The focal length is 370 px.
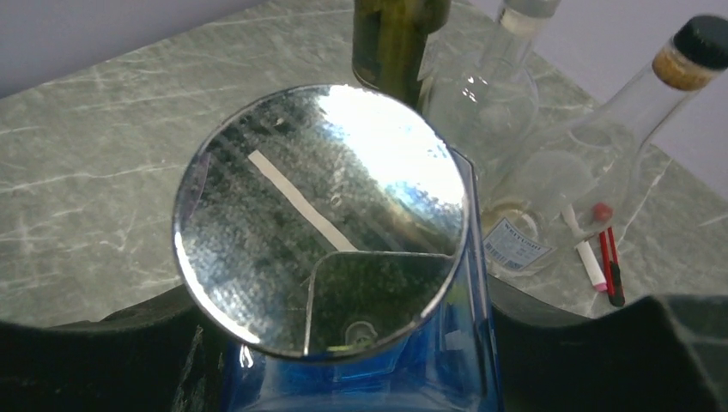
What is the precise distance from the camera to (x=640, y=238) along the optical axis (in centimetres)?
41.2

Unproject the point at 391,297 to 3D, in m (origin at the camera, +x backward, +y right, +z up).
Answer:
(-0.066, 0.004, -0.017)

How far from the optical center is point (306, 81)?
0.48 meters

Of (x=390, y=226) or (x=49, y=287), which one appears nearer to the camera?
(x=390, y=226)

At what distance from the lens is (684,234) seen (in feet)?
1.37

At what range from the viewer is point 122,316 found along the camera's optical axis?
7.9 centimetres

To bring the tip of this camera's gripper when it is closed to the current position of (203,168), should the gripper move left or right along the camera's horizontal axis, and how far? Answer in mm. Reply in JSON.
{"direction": "left", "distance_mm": 26}

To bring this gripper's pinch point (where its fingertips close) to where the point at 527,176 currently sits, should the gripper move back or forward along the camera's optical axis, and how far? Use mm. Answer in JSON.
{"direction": "forward", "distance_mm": 139}

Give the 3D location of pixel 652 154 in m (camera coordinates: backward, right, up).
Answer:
(-0.471, 0.361, 0.064)

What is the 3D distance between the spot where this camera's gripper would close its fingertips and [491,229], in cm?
22.1

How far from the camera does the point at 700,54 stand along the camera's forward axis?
0.572 ft

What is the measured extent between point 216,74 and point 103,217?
0.22 meters

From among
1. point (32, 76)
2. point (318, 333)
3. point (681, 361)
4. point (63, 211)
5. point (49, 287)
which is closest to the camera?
point (681, 361)

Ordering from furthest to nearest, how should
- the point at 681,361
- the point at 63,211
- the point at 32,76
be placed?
the point at 32,76 → the point at 63,211 → the point at 681,361

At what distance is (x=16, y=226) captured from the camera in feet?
1.19

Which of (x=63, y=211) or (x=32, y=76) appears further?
(x=32, y=76)

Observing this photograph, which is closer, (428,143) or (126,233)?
(428,143)

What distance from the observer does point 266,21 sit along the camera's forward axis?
0.53 meters

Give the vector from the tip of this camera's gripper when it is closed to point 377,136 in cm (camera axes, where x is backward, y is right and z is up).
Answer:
(7.3, 0.7, 3.2)

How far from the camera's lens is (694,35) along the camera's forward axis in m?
0.17

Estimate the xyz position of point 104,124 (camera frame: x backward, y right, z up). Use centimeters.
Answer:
(-42.6, -30.8, 9.3)

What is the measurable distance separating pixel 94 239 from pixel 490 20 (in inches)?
23.53

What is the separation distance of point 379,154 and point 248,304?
3.7cm

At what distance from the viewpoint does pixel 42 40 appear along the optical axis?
43.5 cm

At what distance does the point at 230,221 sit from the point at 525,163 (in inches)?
10.59

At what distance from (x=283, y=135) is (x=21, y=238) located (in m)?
0.43
